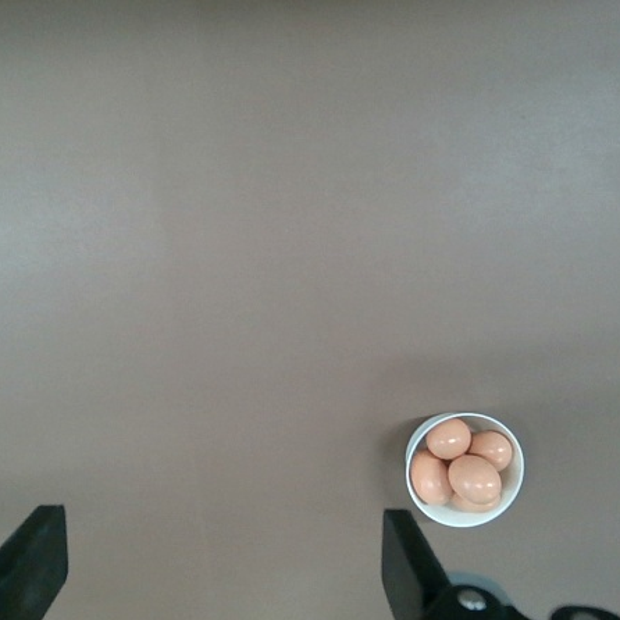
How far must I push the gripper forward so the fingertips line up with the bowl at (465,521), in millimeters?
The fingertips would come level with the bowl at (465,521) after a forward move of 350 mm.
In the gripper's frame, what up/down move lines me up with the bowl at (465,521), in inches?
The gripper's vertical error to the bowl at (465,521), expressed in its own frame, is 7.1 in down.
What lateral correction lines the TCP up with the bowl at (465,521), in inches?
Laterally, the bowl at (465,521) lies away from the gripper tips by 8.4 in to the right.
